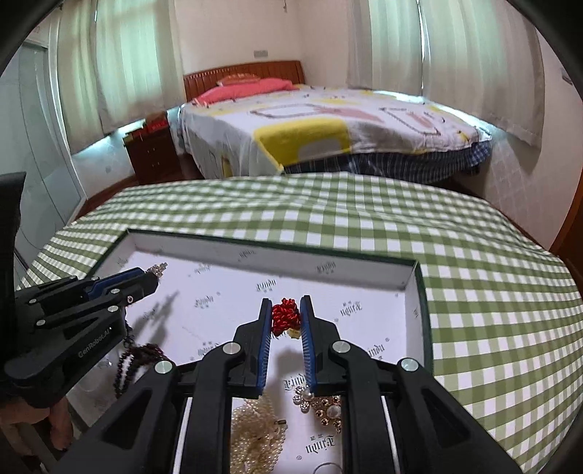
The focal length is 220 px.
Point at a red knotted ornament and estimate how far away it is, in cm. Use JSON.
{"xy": [285, 315], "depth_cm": 11.6}
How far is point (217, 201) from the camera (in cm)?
31.8
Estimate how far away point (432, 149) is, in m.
0.590
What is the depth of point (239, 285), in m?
0.198
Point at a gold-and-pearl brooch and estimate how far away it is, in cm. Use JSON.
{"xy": [326, 410], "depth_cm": 10.8}
